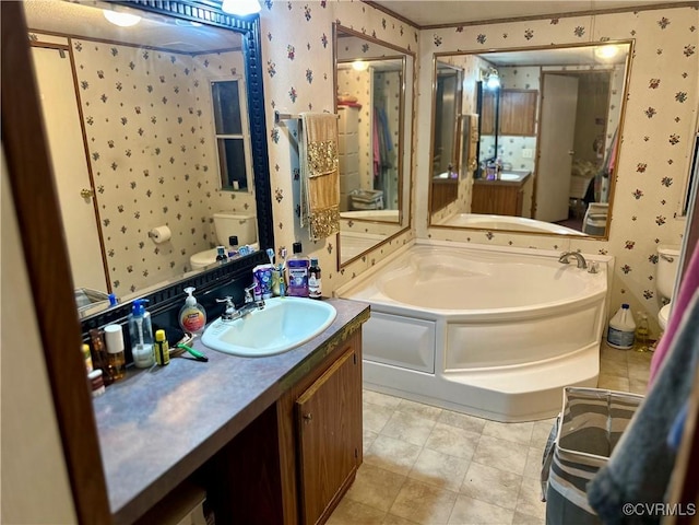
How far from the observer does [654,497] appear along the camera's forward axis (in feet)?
2.45

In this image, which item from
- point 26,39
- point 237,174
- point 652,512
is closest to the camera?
point 26,39

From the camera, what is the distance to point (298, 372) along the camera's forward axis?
1.58m

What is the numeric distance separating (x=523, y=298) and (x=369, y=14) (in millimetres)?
2204

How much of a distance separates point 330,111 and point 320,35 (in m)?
0.37

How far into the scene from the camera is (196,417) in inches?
50.6

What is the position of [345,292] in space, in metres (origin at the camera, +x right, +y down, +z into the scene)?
(-0.02, 0.18, 2.90)

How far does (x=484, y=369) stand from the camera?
2760 millimetres

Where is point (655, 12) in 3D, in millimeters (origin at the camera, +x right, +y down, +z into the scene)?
(1895, -1544, 3006)

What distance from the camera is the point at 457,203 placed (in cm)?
399

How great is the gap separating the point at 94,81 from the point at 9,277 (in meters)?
1.03

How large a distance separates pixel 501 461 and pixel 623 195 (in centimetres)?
207

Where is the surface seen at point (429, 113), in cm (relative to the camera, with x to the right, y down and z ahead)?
(61, -114, 371)

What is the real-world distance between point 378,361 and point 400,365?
14cm

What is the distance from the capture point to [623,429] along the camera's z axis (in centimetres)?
162

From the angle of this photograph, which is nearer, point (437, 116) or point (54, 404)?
point (54, 404)

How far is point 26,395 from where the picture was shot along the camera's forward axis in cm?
71

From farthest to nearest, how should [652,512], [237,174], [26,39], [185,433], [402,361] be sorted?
[402,361] → [237,174] → [185,433] → [652,512] → [26,39]

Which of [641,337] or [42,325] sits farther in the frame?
[641,337]

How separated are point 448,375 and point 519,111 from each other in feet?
7.20

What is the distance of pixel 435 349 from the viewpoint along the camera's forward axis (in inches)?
107

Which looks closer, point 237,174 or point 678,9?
point 237,174

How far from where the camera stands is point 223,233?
79.4 inches
